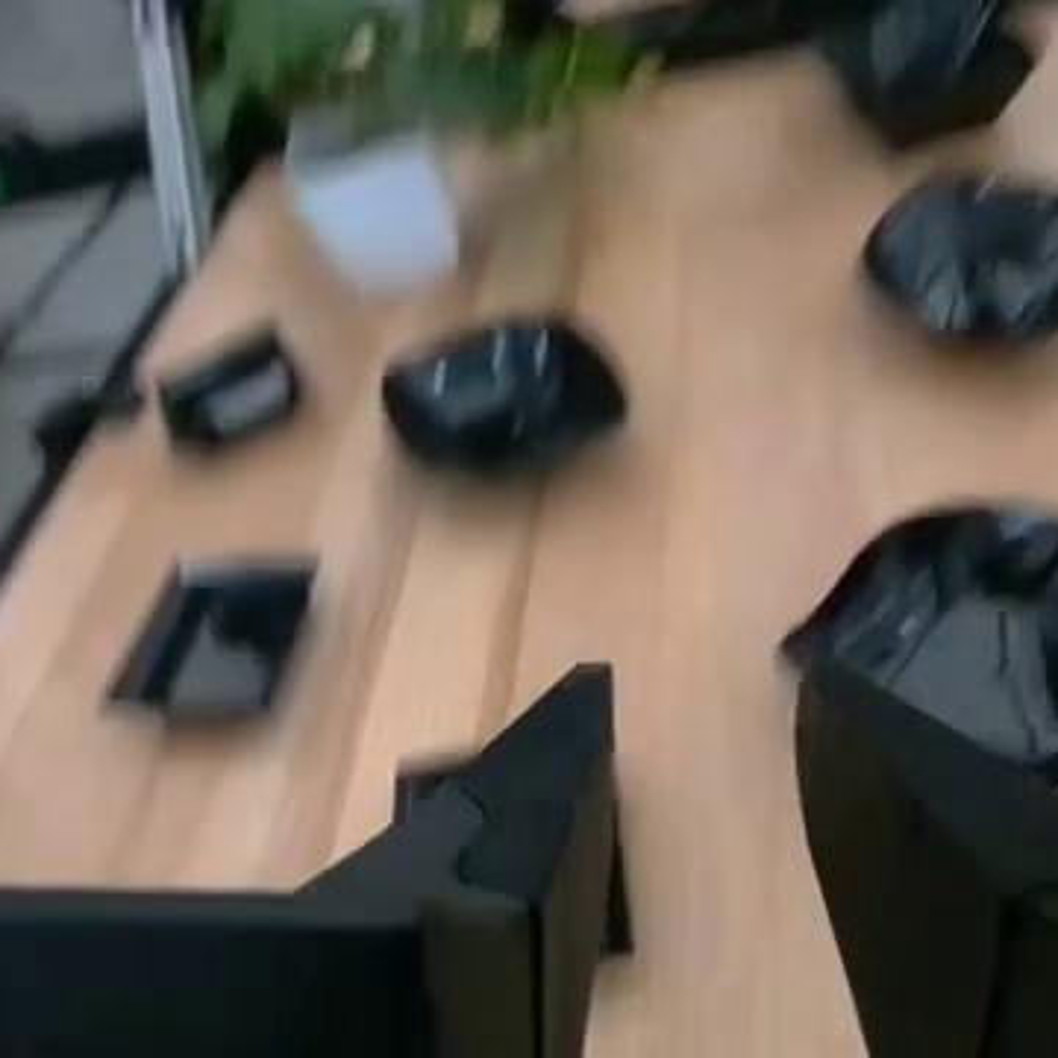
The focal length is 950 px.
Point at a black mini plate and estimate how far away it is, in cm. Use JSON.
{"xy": [204, 665], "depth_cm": 31.9}
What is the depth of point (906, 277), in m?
0.342
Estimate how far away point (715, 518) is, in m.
0.318
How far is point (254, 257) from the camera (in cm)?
52.1
